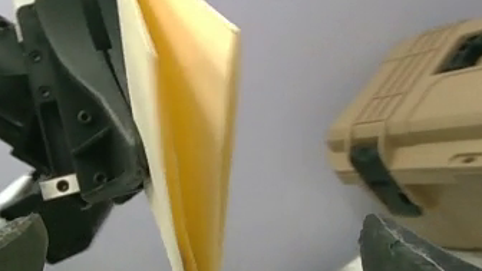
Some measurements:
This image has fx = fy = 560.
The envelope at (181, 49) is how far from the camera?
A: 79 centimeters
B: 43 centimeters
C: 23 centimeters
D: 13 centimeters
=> D
